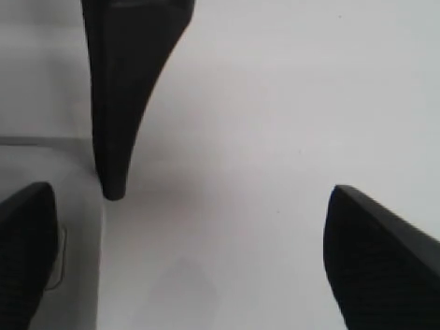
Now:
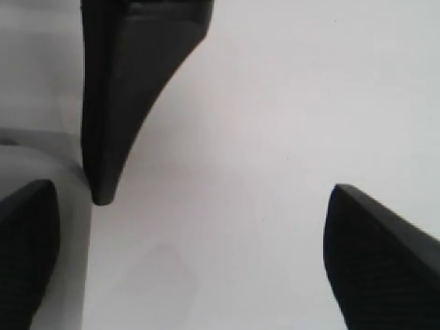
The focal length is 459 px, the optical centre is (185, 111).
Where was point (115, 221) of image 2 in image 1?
[130, 220]
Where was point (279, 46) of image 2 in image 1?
[284, 44]
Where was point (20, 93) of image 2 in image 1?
[34, 106]
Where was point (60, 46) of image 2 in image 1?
[70, 60]
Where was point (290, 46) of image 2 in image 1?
[295, 44]
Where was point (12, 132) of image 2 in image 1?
[29, 141]
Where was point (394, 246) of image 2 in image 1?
on the gripper
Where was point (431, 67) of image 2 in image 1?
out of view
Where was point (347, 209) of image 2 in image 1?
on the gripper
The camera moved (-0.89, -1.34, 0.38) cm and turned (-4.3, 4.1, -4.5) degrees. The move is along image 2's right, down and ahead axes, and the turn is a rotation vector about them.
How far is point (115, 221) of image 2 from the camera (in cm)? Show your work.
Match in image 1: (130, 220)
Lens distortion: small
With the camera's turn undone = (130, 220) rotated by (4.3, -4.1, 4.5) degrees = (90, 179)
Shift in y = 179 − 221 = -42 px
Pixels from centre = 179 − 111 = 68 px
Depth = (focal length × move down − pixels from centre × move ahead) ÷ shift = (459 × (-1.34) − 68 × 0.38) ÷ (-42) = (-615.06 − 25.84) ÷ (-42) = -640.9 ÷ (-42) = 15.3 cm
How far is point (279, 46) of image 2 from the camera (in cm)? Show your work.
Match in image 1: (284, 44)
Lens distortion: small
With the camera's turn undone = (284, 44) rotated by (4.3, -4.1, 4.5) degrees = (257, 16)
Shift in y = 16 − 46 = -30 px
Pixels from centre = 16 − 111 = -95 px
Depth = (focal length × move down − pixels from centre × move ahead) ÷ shift = (459 × (-1.34) − (-95) × 0.38) ÷ (-30) = (-615.06 − (-36.1)) ÷ (-30) = -578.96 ÷ (-30) = 19.3 cm
